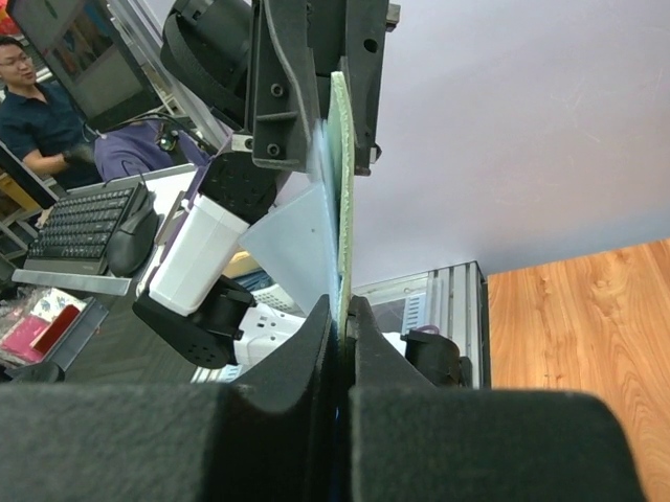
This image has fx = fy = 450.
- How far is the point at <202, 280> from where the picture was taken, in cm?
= 46.1
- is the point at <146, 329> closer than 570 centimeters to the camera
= yes
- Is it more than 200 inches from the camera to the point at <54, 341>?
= no
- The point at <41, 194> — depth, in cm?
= 401.5
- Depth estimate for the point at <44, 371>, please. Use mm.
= 1811
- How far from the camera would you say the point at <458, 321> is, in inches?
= 28.0
